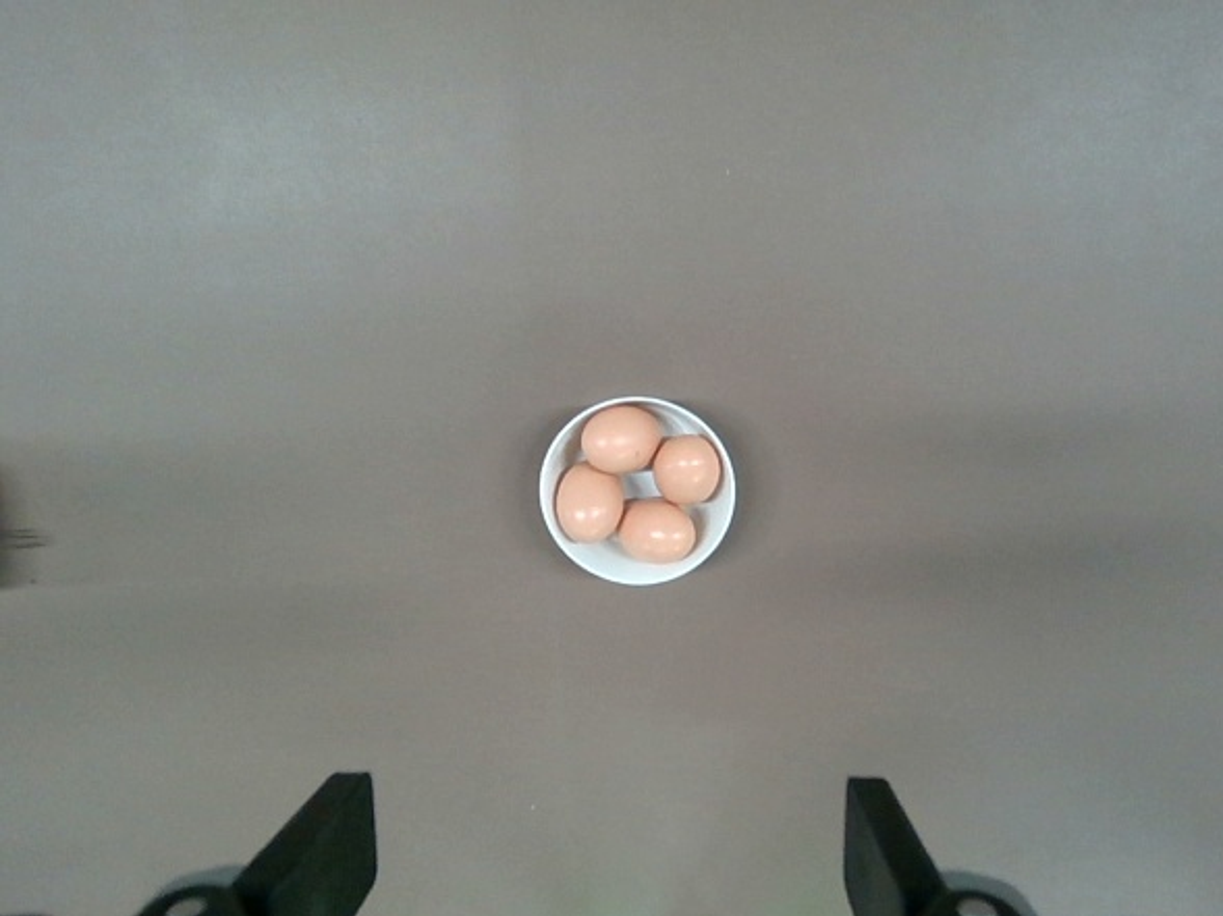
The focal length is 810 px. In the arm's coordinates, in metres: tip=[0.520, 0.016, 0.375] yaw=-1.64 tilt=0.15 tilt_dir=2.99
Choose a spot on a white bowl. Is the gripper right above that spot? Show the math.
White bowl: pixel (603, 559)
Spot straight below the gripper: (653, 454)
Gap right in the picture: about -0.032 m
Gap up in the picture: about -0.067 m
Picture right, in the arm's axes = (cos(yaw), sin(yaw)) = (cos(-1.64), sin(-1.64)) = (-0.069, -0.998)
Picture up, in the arm's axes = (-sin(yaw), cos(yaw)) = (0.998, -0.069)
Move = gap right * picture right + gap up * picture up = -0.032 * (-0.069, -0.998) + (-0.067) * (0.998, -0.069) = (-0.065, 0.037) m
New position = tip + move = (0.520, 0.016) + (-0.065, 0.037) = (0.455, 0.053) m
Length of the move = sqrt((-0.065)^2 + 0.037^2) = 0.075 m
Lined up (within 0.02 m)? 0.075 >= 0.02, so no
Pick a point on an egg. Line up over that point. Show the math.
Egg: pixel (619, 437)
Spot straight below the gripper: (653, 454)
Gap right in the picture: about -0.020 m
Gap up in the picture: about 0.013 m
Picture right, in the arm's axes = (cos(yaw), sin(yaw)) = (cos(-1.64), sin(-1.64)) = (-0.069, -0.998)
Picture up, in the arm's axes = (-sin(yaw), cos(yaw)) = (0.998, -0.069)
Move = gap right * picture right + gap up * picture up = -0.020 * (-0.069, -0.998) + 0.013 * (0.998, -0.069) = (0.014, 0.019) m
New position = tip + move = (0.520, 0.016) + (0.014, 0.019) = (0.534, 0.035) m
Length of the move = sqrt(0.014^2 + 0.019^2) = 0.024 m
Lined up already (within 0.02 m)? 0.024 >= 0.02, so no
